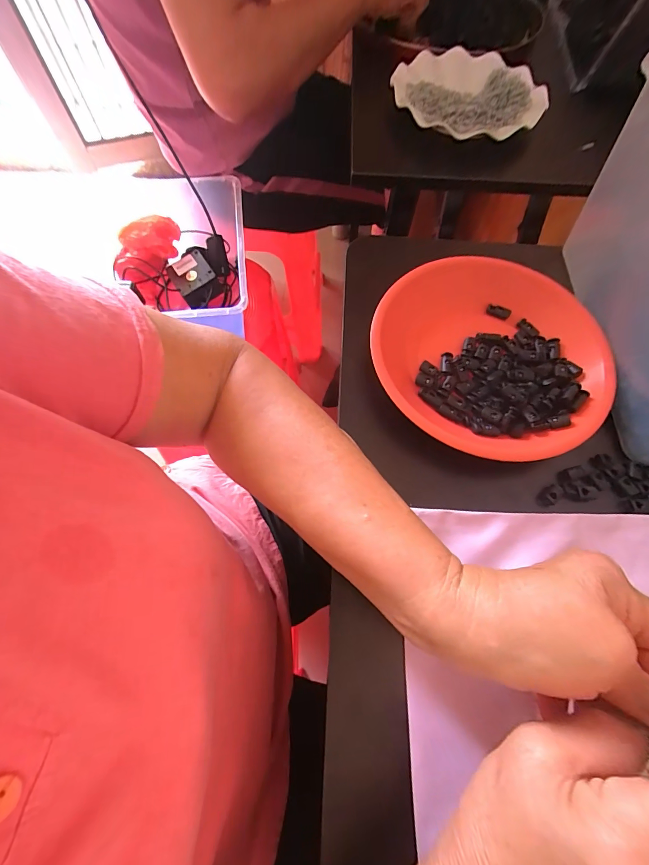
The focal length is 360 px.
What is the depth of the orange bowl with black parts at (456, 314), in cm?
30.3
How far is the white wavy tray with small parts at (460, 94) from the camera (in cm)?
45.4
